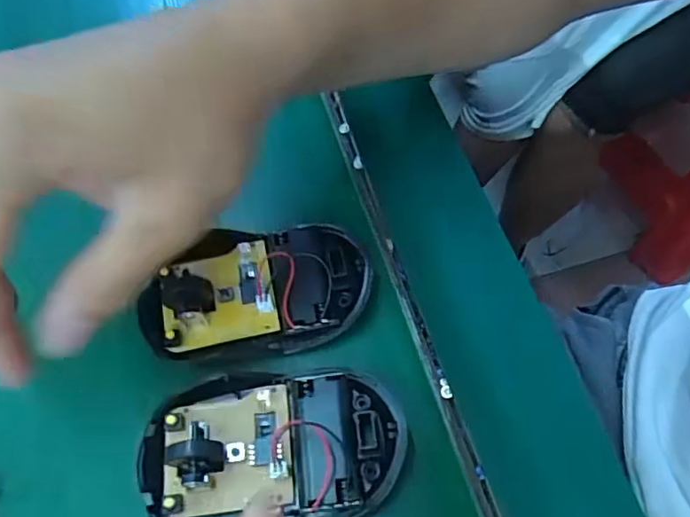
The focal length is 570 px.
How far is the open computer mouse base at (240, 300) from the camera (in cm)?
23.9
